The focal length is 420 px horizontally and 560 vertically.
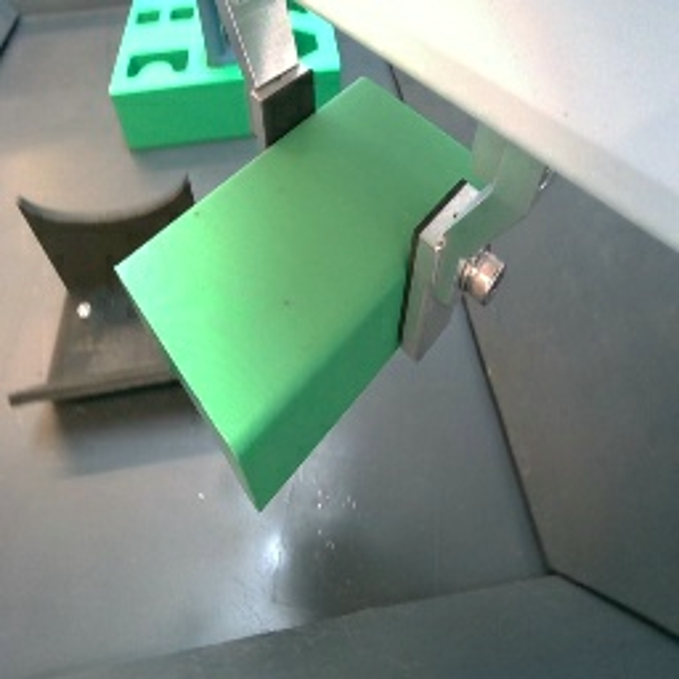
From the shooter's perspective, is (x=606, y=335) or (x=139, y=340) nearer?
(x=606, y=335)

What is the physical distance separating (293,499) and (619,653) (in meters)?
0.18

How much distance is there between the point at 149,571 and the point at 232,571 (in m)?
0.05

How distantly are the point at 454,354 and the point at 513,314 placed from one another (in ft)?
0.16

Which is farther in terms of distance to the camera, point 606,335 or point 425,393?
point 425,393

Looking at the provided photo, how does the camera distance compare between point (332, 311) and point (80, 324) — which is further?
point (80, 324)

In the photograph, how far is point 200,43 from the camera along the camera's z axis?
44.1 cm

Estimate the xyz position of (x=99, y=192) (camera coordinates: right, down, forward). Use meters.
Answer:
(-0.233, -0.111, 0.411)

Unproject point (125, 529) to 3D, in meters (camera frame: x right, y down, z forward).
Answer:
(-0.131, 0.091, 0.262)

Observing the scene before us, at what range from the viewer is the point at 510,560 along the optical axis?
0.822 feet

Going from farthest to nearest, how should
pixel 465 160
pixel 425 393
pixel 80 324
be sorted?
pixel 80 324 → pixel 425 393 → pixel 465 160

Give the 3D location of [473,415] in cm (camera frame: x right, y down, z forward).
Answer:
(10.1, 4.1, 29.5)

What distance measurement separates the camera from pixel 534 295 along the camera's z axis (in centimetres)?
28.6

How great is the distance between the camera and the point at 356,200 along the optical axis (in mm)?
129

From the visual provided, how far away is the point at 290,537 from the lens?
0.850 ft

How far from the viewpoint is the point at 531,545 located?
254 mm

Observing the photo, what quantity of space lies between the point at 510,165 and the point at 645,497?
19.2 cm

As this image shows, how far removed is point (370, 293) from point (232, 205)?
4.8 cm

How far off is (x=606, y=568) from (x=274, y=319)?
0.22m

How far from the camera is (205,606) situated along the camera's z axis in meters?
0.24

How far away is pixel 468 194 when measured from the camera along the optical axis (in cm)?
11.3

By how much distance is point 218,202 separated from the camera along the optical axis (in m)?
0.13

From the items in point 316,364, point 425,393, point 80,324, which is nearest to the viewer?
point 316,364
